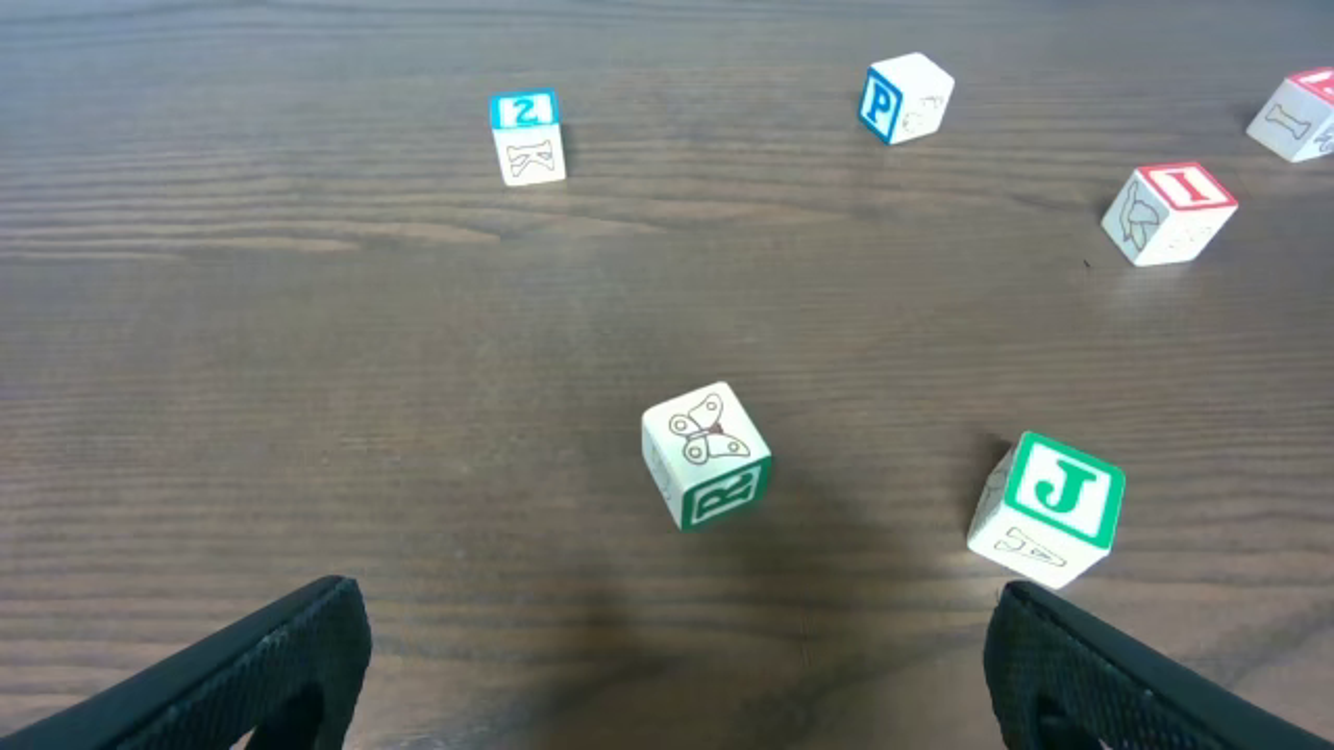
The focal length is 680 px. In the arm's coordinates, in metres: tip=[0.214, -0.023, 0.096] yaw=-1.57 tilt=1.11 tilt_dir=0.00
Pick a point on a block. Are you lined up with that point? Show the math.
Block: pixel (705, 451)
Where the gripper would land if lowered vertically: (663, 747)
Offset right in the image ≈ 0.011 m
Offset up in the image ≈ 0.073 m
Image right, in the arm's axes = (cos(yaw), sin(yaw)) = (cos(-1.57), sin(-1.57)) = (0.001, -1.000)
Image up, in the arm's axes = (-sin(yaw), cos(yaw)) = (1.000, 0.001)
Move = offset right × image right + offset up × image up = 0.011 × (0.001, -1.000) + 0.073 × (1.000, 0.001) = (0.073, -0.011) m
Target = tip + move = (0.214, -0.023) + (0.073, -0.011) = (0.287, -0.034) m
Distance to move = √(0.073² + (-0.011)²) = 0.074 m
Lined up (within 0.02 m)? 0.074 ≥ 0.02, so no
